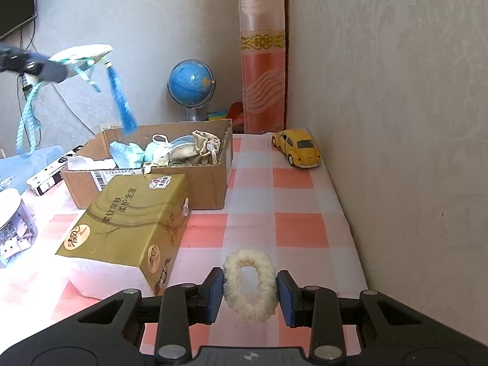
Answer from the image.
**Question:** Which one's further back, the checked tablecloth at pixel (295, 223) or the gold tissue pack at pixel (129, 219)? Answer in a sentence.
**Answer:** Between the checked tablecloth at pixel (295, 223) and the gold tissue pack at pixel (129, 219), the greater distance from the camera belongs to the checked tablecloth.

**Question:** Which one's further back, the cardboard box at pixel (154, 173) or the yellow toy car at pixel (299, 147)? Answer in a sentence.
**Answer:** Between the cardboard box at pixel (154, 173) and the yellow toy car at pixel (299, 147), the greater distance from the camera belongs to the yellow toy car.

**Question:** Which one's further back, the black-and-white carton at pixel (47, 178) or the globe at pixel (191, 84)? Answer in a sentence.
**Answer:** Between the black-and-white carton at pixel (47, 178) and the globe at pixel (191, 84), the greater distance from the camera belongs to the globe.

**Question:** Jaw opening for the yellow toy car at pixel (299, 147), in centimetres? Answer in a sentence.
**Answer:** A gripper closing on the yellow toy car at pixel (299, 147) needs an opening of about 4.9 cm.

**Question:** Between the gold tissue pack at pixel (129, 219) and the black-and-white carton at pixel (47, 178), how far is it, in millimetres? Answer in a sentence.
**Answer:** A straight line from the black-and-white carton at pixel (47, 178) to the gold tissue pack at pixel (129, 219) would be 328 mm long.

